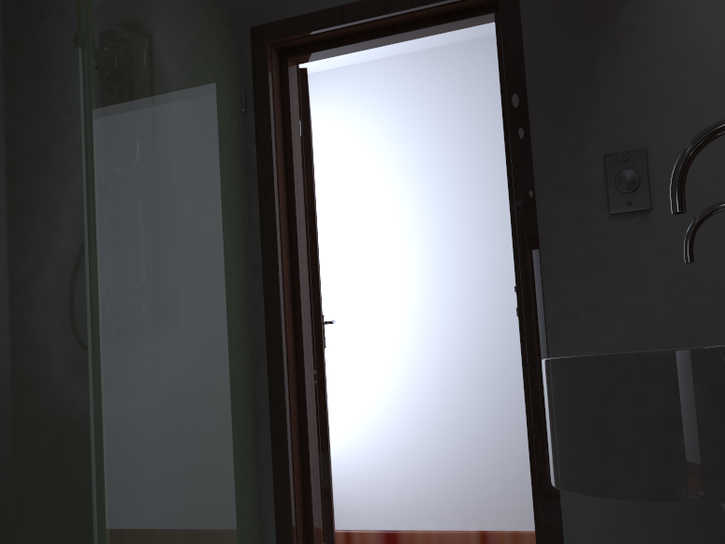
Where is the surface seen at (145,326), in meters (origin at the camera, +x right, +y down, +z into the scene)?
(-0.55, 0.14, 2.10)

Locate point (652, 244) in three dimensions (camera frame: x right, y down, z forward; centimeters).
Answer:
(76, -7, 215)

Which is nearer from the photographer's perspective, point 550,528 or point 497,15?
point 550,528

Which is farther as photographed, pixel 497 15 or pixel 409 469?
pixel 409 469

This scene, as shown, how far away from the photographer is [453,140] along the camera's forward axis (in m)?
4.07

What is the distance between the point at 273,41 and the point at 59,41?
31.9 inches

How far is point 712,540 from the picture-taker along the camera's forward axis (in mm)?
2028

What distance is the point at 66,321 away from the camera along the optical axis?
1.93m

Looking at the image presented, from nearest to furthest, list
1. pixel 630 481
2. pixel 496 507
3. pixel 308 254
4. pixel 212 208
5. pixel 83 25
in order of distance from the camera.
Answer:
pixel 630 481 → pixel 83 25 → pixel 212 208 → pixel 308 254 → pixel 496 507

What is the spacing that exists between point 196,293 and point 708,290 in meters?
1.36

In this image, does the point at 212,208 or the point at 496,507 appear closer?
the point at 212,208

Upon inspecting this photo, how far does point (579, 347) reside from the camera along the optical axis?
7.22ft

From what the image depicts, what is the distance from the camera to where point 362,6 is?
8.37 ft

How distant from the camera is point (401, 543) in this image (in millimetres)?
3957

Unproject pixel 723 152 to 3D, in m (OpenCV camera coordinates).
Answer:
(0.92, -0.31, 2.11)

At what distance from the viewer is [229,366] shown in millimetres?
2438

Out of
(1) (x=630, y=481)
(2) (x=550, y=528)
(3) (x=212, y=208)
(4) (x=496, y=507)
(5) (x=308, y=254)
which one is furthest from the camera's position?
(4) (x=496, y=507)

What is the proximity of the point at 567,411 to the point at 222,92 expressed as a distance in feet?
6.10

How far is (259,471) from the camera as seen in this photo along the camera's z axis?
8.29 ft

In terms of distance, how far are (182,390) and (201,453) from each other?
19cm

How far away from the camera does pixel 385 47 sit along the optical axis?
413cm

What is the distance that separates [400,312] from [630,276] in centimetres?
201

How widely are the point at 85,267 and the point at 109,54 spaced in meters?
0.55
